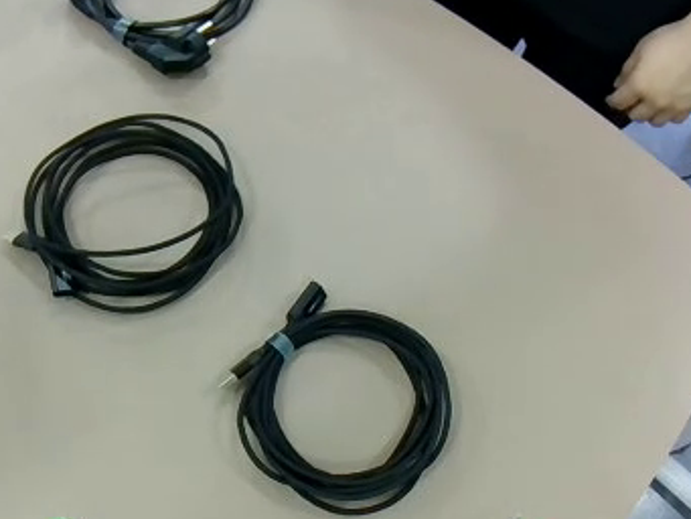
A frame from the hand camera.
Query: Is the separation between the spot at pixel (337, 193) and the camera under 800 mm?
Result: Yes
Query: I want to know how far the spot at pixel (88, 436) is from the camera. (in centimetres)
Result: Looks like 45.5 cm.
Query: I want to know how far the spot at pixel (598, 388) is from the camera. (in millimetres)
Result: The depth is 508 mm.
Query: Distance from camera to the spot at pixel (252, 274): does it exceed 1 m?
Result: No
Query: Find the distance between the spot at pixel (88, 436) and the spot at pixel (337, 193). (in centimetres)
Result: About 25.3 cm, straight-line.
